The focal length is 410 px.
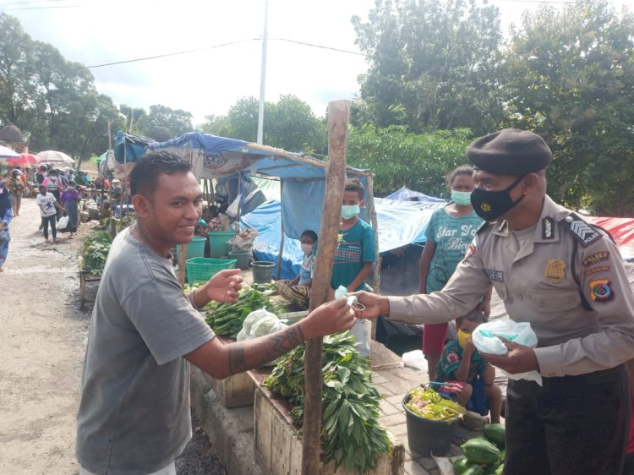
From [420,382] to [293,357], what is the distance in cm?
220

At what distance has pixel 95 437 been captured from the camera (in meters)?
1.75

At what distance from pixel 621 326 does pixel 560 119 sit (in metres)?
18.2

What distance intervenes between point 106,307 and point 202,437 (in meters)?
3.07

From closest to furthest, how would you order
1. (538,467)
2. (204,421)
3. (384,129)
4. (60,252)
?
(538,467)
(204,421)
(60,252)
(384,129)

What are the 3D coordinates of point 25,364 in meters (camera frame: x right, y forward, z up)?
(-3.81, 5.39, -1.66)

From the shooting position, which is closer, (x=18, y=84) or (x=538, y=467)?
(x=538, y=467)

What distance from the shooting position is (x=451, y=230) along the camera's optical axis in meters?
4.21

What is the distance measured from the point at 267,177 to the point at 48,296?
5.22m

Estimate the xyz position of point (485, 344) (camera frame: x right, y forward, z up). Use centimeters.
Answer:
(76, 187, -49)

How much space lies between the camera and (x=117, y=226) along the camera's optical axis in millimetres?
12742

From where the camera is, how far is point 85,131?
39406 millimetres

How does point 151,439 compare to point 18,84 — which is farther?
point 18,84

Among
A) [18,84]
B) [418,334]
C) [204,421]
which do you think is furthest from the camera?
[18,84]

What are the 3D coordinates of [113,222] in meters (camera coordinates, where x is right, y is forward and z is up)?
(-5.72, 11.60, 0.42)

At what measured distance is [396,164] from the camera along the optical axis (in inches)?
611

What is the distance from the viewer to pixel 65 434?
160 inches

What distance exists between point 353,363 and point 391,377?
6.29 ft

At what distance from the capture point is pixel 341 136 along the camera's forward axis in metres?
1.96

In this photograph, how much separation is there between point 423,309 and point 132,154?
8740 mm

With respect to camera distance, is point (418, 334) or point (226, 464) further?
point (418, 334)

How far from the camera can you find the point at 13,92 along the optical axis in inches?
1375

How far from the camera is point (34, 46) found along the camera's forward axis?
1416 inches
